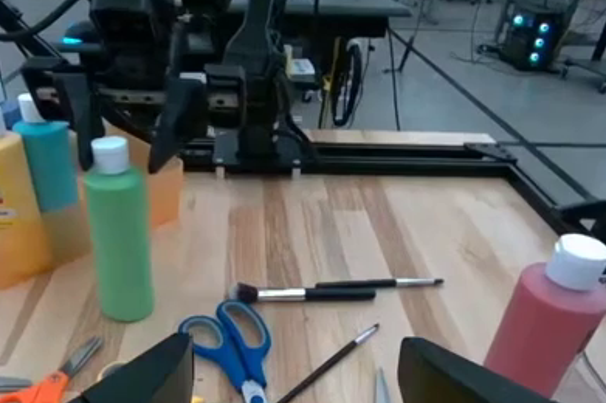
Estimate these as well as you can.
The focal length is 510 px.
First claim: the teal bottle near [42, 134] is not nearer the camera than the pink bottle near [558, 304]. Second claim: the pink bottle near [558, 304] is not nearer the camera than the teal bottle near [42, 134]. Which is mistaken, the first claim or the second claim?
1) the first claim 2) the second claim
2
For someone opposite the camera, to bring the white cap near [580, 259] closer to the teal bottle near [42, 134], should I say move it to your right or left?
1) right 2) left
1
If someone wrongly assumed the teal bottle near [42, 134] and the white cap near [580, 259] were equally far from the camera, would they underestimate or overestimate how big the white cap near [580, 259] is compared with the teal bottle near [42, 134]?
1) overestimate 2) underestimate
1
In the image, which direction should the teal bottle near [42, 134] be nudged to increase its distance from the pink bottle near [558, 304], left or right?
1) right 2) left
2
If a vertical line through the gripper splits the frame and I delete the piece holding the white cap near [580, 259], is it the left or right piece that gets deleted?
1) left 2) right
2
